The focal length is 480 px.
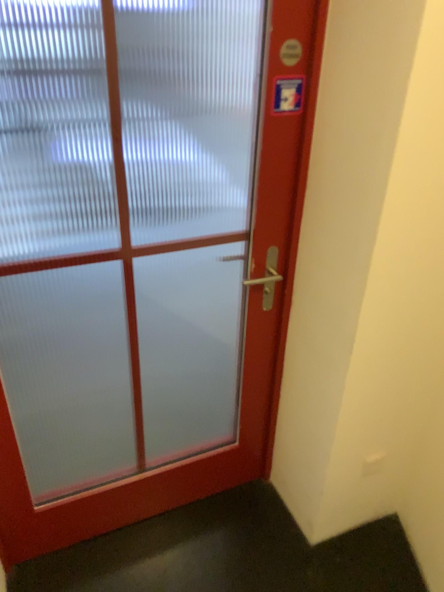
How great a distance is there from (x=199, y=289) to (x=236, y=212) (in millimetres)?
618

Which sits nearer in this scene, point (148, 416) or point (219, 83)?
point (219, 83)

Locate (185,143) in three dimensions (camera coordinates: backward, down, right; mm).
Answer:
(-2451, -741, -183)

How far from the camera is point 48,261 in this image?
4.45 feet

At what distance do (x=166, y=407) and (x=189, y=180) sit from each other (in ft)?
3.81

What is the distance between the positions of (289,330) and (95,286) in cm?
196

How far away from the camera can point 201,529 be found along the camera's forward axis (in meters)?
1.81

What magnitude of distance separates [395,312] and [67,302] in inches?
89.6

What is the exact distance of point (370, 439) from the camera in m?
1.58

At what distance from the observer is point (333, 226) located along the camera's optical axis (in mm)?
1298

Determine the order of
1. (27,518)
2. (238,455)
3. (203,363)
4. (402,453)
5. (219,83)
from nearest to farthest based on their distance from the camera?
(27,518) < (402,453) < (238,455) < (219,83) < (203,363)

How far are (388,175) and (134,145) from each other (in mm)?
1878

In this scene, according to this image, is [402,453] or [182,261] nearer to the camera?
[402,453]

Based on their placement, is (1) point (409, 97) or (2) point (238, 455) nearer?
(1) point (409, 97)

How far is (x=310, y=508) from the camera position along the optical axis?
1.72 metres

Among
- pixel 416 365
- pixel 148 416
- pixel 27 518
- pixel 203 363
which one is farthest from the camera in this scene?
pixel 203 363

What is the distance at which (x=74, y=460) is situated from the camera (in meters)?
2.07

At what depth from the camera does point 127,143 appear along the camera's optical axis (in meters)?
2.64

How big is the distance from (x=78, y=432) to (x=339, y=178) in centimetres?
166

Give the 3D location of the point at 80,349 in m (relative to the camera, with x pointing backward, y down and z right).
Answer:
(-2.73, 0.34, -0.79)

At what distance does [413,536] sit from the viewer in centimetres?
173

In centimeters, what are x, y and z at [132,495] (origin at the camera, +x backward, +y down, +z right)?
(-176, 75, -32)

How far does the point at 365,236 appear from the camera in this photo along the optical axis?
46.3 inches
